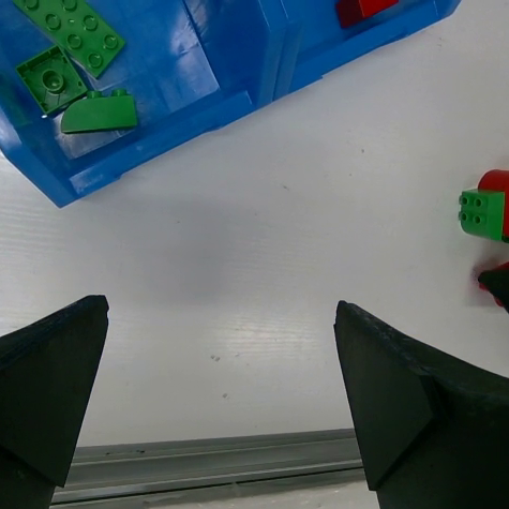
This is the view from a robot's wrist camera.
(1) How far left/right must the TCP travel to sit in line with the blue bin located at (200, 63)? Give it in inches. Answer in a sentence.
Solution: The left/right displacement of the blue bin located at (200, 63) relative to the tool tip is 0.8 inches left.
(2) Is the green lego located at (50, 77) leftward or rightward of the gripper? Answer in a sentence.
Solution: Measured against the claw, the green lego located at (50, 77) lies left.
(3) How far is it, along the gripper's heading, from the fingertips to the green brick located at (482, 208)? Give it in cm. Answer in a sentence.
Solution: Measured along the approach axis, the fingertips are short of the green brick located at (482, 208) by 20.6 centimetres.
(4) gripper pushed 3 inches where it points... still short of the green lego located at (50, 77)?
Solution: Yes
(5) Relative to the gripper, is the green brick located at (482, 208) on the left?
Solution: No
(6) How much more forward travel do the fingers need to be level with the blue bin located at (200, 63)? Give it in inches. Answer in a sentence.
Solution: Measured along the approach axis, the fingertips are short of the blue bin located at (200, 63) by 8.7 inches.
